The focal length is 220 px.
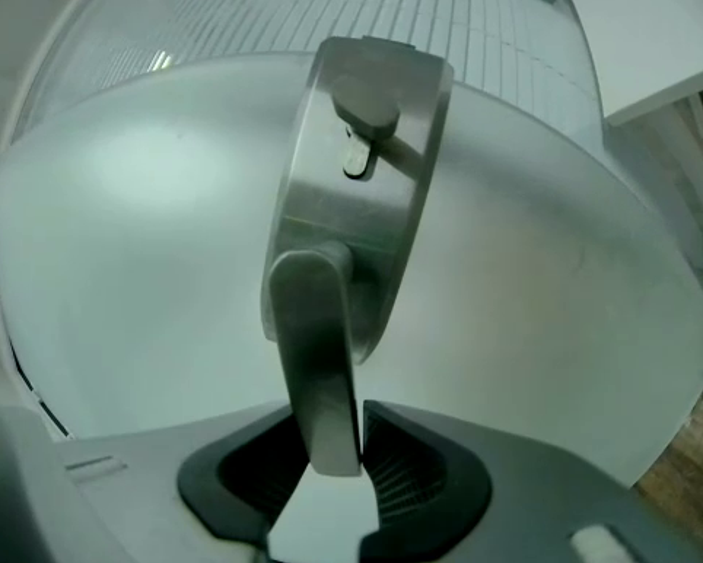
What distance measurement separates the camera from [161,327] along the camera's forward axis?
21.7 cm

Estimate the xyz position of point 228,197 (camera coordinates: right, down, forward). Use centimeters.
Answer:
(-12.5, -8.8, 20.0)

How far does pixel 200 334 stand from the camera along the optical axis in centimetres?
21.6

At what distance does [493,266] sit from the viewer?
0.656ft

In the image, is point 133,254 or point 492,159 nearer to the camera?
point 492,159

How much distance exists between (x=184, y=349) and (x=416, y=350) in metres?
0.27

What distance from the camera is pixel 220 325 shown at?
0.701 ft

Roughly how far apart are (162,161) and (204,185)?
0.08m

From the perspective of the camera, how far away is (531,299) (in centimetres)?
20.0

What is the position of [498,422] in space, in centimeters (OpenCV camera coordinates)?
(18.4, 17.0, 21.6)

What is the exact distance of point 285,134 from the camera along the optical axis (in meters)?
0.19

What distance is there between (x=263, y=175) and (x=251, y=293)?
0.12 meters

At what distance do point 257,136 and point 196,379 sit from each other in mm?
292

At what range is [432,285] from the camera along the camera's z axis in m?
0.20

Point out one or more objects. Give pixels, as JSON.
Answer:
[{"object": "lever handle", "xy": [318, 365]}, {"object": "mounting plate", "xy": [365, 161]}]

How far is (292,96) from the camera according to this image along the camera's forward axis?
16.7cm

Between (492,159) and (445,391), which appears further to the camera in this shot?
(445,391)
